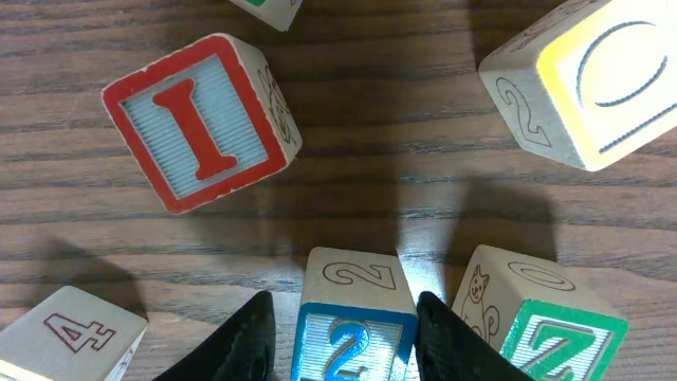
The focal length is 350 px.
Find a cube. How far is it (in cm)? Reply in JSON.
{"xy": [201, 115], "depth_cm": 6.9}
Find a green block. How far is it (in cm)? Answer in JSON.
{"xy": [563, 342], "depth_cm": 8.6}
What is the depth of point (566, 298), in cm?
8.8
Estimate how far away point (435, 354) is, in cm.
7.7
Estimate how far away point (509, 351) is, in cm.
8.7
